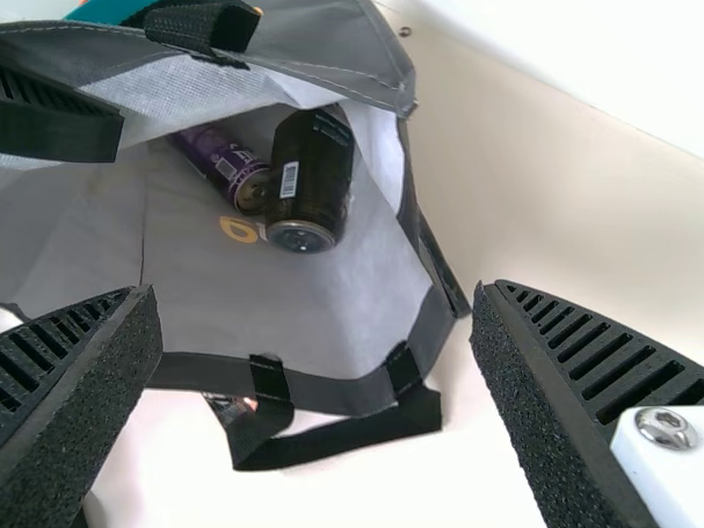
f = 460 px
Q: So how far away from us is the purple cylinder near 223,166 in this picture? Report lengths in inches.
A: Its depth is about 17.1 in.
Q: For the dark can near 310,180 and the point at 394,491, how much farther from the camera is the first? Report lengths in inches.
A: Just about 2.2 in.
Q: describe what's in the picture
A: A wrist or gripper camera looks into an open grey fabric bag with black trim holding a purple can and a black can, with dark ribbed gripper fingers at the edges and a pale surface around it.
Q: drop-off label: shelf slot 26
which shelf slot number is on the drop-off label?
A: The drop-off label says shelf slot 26.
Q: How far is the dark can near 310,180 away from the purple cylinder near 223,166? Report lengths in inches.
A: Approximately 4.1 in.
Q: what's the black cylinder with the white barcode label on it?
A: It's a drink can.
